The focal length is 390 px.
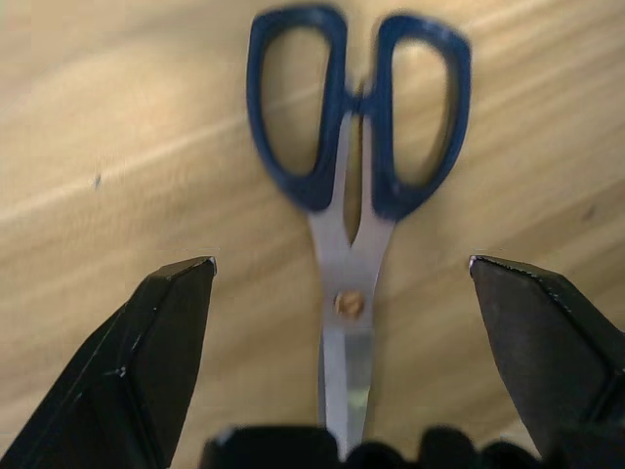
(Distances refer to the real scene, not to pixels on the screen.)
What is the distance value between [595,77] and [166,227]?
17.6 cm

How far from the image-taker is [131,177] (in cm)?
13.7

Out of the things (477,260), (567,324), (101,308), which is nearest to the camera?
(567,324)

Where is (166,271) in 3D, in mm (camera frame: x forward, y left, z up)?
(87, 33, -8)

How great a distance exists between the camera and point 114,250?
0.442ft

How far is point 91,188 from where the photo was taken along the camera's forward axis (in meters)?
0.136

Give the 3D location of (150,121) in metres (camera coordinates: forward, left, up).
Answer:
(0.139, 0.059, 0.042)

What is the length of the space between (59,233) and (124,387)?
9.8 cm

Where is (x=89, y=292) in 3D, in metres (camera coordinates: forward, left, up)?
(0.133, 0.078, -0.020)

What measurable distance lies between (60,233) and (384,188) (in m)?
0.116

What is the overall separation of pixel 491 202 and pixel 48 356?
168 millimetres

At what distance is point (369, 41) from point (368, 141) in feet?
0.131

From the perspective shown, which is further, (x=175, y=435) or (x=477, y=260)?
(x=477, y=260)

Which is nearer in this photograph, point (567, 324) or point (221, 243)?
point (567, 324)

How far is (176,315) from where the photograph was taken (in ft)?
0.255

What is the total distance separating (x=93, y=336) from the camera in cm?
6.7

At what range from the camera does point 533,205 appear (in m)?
0.146

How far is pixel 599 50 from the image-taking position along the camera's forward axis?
152mm

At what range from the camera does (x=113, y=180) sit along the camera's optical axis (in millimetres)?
137

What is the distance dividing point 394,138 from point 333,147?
2.4cm

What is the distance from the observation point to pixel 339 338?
13.6 centimetres

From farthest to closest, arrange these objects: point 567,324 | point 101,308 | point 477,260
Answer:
point 101,308, point 477,260, point 567,324
